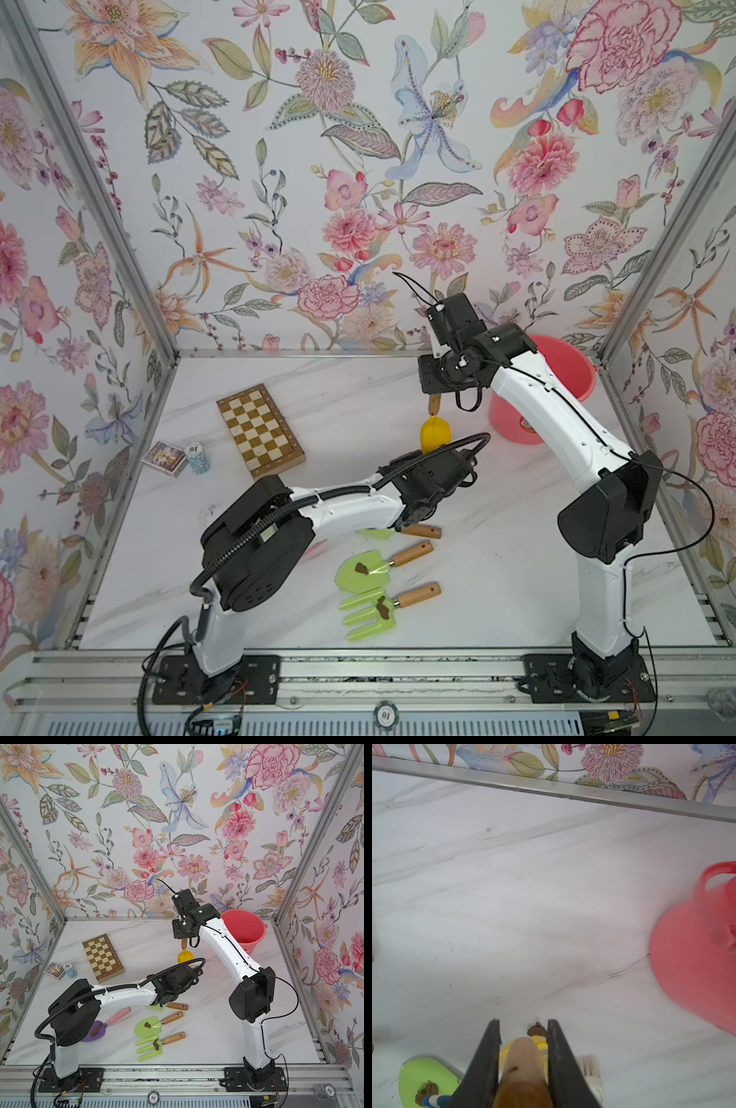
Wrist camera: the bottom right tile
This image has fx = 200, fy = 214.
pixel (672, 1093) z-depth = 32.3 cm
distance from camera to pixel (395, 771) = 33.7 cm
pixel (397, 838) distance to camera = 31.9 cm
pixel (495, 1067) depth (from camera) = 7.4 cm
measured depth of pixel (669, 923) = 31.2 cm
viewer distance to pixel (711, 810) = 39.5 cm
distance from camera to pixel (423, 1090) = 27.8 cm
